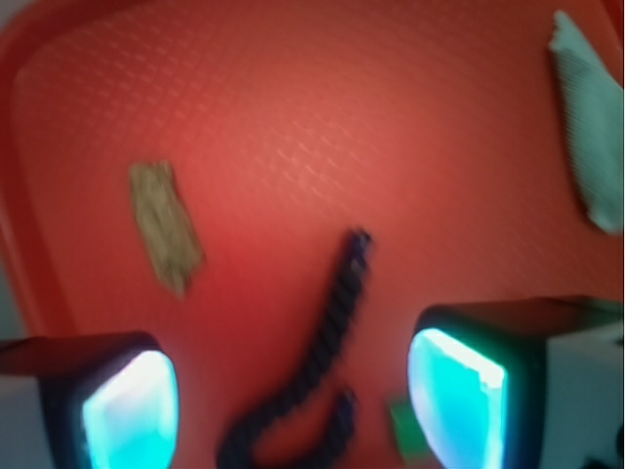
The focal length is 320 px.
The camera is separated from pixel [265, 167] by 158 millimeters.
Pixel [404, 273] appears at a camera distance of 166 millimeters.
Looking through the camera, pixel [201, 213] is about 157 millimeters away.
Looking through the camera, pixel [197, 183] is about 156 millimeters away.
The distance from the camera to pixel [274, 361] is 165 millimeters.
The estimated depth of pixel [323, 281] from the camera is 163 millimeters.
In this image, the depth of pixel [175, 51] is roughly 151 millimeters.
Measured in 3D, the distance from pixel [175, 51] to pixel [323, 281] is 135 millimeters.
